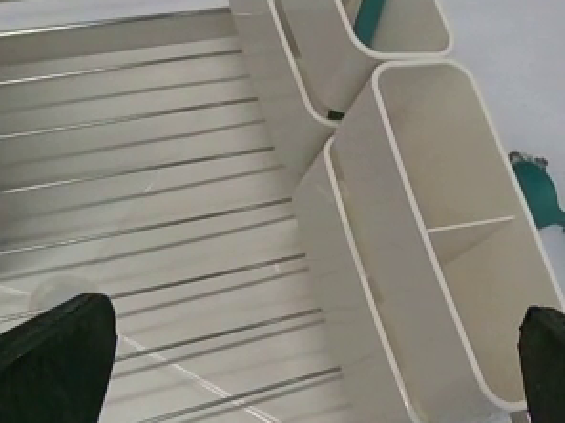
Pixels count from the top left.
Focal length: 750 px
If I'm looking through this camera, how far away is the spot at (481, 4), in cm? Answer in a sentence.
The camera sees the spot at (481, 4) at a depth of 52.6 cm.
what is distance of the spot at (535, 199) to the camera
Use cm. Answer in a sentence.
In this image, the depth of the spot at (535, 199) is roughly 46.5 cm.
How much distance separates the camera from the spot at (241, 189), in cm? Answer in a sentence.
The z-distance from the camera to the spot at (241, 189) is 41.8 cm.
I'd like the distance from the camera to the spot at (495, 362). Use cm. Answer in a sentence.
Measured from the camera, the spot at (495, 362) is 27.0 cm away.
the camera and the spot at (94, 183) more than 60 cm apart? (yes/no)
No
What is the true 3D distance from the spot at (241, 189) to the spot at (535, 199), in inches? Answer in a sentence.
Measured in 3D, the distance from the spot at (241, 189) to the spot at (535, 199) is 7.4 in.
